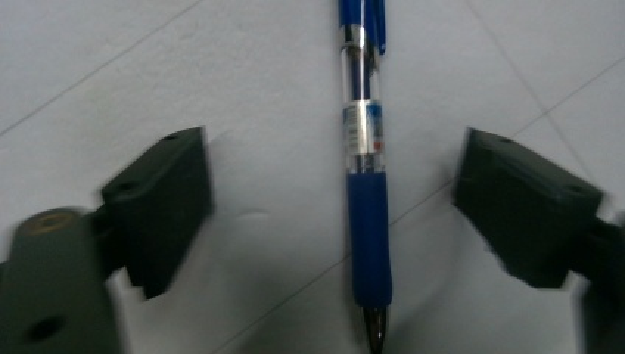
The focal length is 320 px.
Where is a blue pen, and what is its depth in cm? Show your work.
Pixel: (372, 229)
Opposite edges: (347, 177), (385, 175)
Size in pixels = √((385 - 347)² + (177 - 175)²) = 38 px
Real size ≈ 1.1 cm
Distance from the camera = focal length × real size / size in pixels = 320 × 1.1 / 38 = 9.3 cm
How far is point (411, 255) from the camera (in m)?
0.096
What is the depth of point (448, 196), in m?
0.097
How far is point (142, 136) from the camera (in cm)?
9.5
